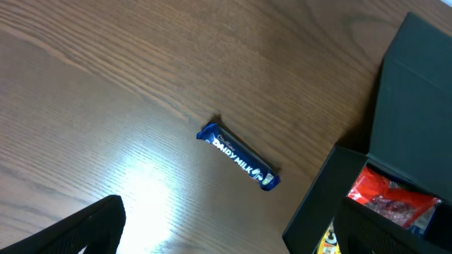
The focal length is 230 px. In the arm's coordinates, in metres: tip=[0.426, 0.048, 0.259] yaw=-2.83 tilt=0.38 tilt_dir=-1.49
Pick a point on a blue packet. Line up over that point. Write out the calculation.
Blue packet: pixel (214, 133)
Where the gripper would land: (211, 136)
Gap right in the picture ~ 0.003 m
Gap up in the picture ~ 0.004 m
Picture right, in the arm's axes = (cos(yaw), sin(yaw)) = (cos(-2.83), sin(-2.83)) = (-0.952, -0.307)
Picture up, in the arm's axes = (-sin(yaw), cos(yaw)) = (0.307, -0.952)
Move = gap right * picture right + gap up * picture up = 0.003 * (-0.952, -0.307) + 0.004 * (0.307, -0.952) = (-0.002, -0.005) m
Goal = tip + move = (0.426, 0.048) + (-0.002, -0.005) = (0.424, 0.043) m
Distance to move = sqrt((-0.002)**2 + (-0.005)**2) = 0.005 m
Lined up to begin with (within 0.02 m)? 0.005 < 0.02, so yes
